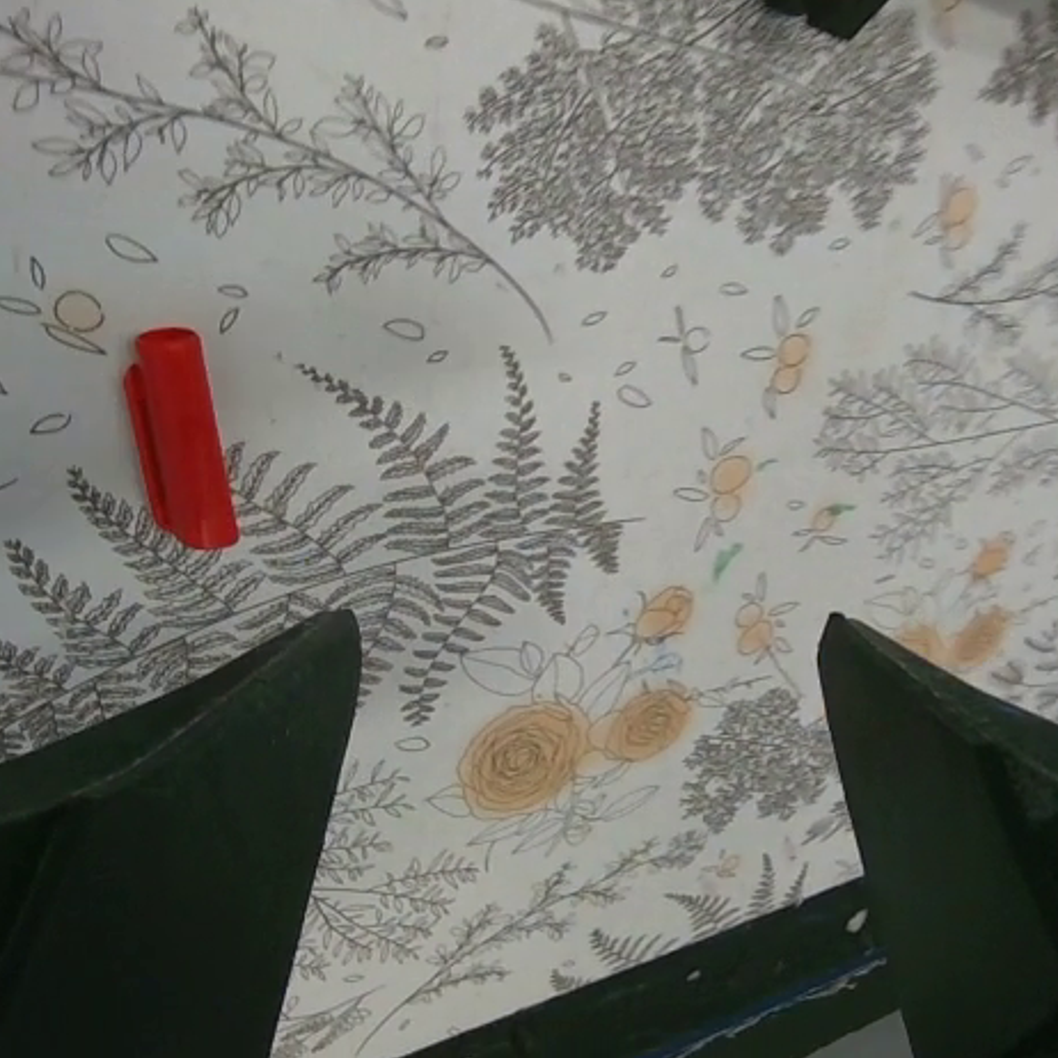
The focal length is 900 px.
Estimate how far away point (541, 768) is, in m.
0.260
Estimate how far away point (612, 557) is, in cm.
23.8
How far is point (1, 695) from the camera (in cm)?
17.9
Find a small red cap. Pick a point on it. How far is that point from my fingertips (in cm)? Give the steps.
Where the fingertips would meet: pixel (589, 637), depth ≈ 14.9 cm
Small red cap: pixel (184, 436), depth ≈ 16.3 cm
Forward = object depth − fingertip depth = 16.3 − 14.9 = 1.4 cm
Right of the fingertips ≈ -7.4 cm
Down from the fingertips ≈ -3.5 cm
Straight-line distance = √(forward² + right² + down²) = √(1.4² + (-7.4)² + (-3.5)²) = 8.3 cm
